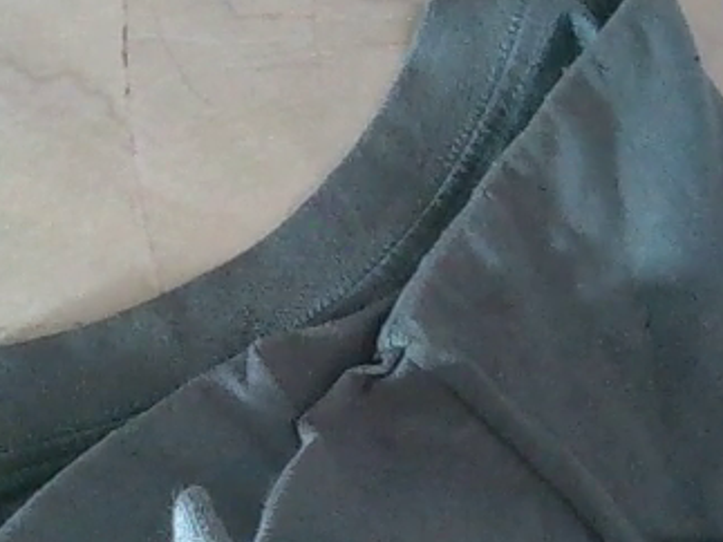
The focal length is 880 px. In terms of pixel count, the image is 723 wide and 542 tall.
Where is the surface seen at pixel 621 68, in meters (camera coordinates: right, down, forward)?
(0.067, -0.052, 0.241)

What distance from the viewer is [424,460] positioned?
21.6cm

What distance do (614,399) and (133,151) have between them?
0.139 metres

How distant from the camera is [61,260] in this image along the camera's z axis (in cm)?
20.8

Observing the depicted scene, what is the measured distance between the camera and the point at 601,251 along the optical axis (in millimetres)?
236

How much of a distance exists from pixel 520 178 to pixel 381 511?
0.092 metres

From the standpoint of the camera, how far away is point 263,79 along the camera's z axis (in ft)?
0.746

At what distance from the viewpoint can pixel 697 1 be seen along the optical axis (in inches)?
10.38

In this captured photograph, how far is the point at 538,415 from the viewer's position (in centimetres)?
22.6

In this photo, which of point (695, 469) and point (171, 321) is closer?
point (171, 321)

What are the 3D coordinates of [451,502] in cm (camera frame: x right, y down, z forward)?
(2.2, 5.8, 21.6)

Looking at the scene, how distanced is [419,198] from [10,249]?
0.339 ft

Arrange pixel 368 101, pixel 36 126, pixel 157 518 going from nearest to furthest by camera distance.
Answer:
pixel 157 518
pixel 36 126
pixel 368 101

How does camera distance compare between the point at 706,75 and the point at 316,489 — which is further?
the point at 706,75

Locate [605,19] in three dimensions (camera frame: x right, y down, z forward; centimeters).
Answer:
(6.4, -6.6, 24.5)

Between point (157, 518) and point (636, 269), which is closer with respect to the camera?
point (157, 518)

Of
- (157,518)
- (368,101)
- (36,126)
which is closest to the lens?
(157,518)

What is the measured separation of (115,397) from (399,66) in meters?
0.113

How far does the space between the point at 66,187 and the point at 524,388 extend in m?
0.125

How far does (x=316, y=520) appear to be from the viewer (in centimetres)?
20.0

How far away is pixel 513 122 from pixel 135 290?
10.8 centimetres

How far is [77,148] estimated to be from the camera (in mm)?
213

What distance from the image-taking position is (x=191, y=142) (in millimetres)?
220
